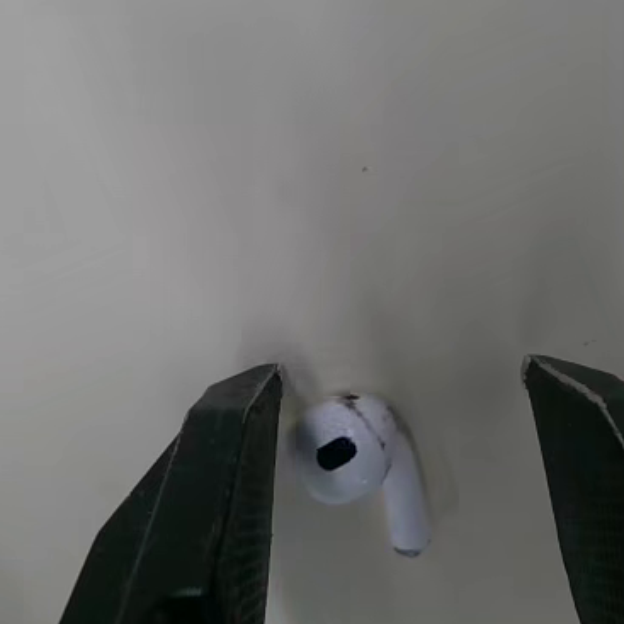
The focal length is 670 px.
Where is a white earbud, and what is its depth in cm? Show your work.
Location: (352, 446)
Endpoints: (316, 496), (416, 462)
Apparent size = sqrt((416 - 316)^2 + (496 - 462)^2) = 106 px
Actual size ≈ 1.7 cm
Distance from the camera = focal length * actual size / apparent size = 670 * 1.7 / 106 = 10.7 cm
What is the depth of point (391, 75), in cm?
9.5
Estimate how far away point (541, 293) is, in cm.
10.5
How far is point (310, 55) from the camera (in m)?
0.094
